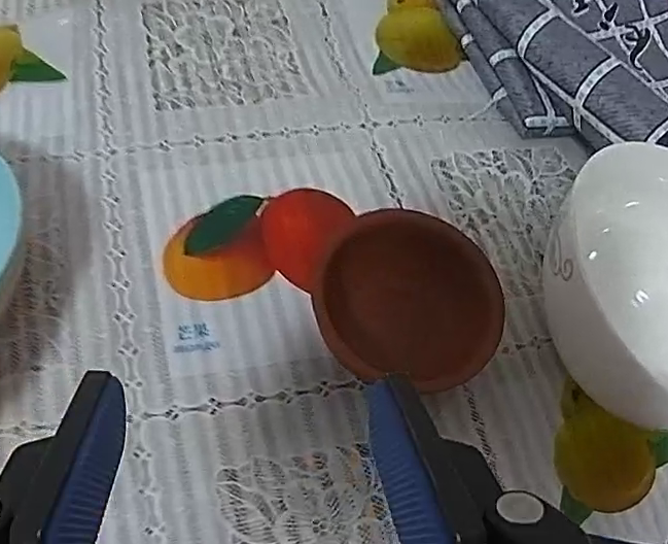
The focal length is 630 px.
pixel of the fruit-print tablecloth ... (214, 48)
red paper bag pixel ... Can't see any red paper bag.
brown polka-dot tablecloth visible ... No.
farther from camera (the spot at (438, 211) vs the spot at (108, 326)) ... spot at (438, 211)
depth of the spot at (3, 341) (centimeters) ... 21.1
